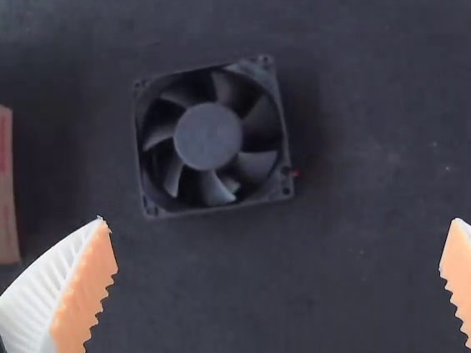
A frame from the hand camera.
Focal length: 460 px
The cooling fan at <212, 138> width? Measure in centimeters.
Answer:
9.2
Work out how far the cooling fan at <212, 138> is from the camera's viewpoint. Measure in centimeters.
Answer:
27.2
